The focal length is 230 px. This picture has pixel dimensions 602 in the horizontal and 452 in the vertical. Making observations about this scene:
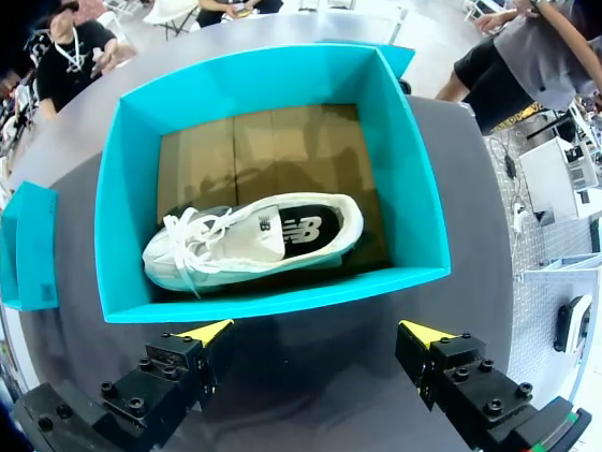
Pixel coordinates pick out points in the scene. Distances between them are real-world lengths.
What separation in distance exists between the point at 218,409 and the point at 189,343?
1.145ft

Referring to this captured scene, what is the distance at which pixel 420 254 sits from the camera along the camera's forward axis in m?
0.23

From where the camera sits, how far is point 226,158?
1.092 feet

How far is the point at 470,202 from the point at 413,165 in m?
0.24

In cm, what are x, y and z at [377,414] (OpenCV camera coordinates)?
(12.8, 32.8, 27.5)

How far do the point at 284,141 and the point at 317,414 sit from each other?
0.45m

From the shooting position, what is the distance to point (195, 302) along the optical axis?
24.4 cm

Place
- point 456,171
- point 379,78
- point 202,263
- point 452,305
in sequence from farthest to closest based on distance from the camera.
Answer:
1. point 456,171
2. point 452,305
3. point 379,78
4. point 202,263

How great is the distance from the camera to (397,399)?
0.28m

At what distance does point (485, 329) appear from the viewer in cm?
30.2

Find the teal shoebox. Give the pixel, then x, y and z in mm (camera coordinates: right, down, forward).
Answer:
(280, 301), at (-18, 65, 187)

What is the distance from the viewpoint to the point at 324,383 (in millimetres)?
287

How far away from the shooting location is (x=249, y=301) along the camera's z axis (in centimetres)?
20.7

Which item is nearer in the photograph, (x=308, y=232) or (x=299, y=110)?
(x=308, y=232)

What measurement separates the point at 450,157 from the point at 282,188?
325 millimetres

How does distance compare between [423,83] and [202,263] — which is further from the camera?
[423,83]

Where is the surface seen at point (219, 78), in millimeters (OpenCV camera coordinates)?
(-115, -204, 250)

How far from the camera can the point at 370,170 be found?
1.098 ft
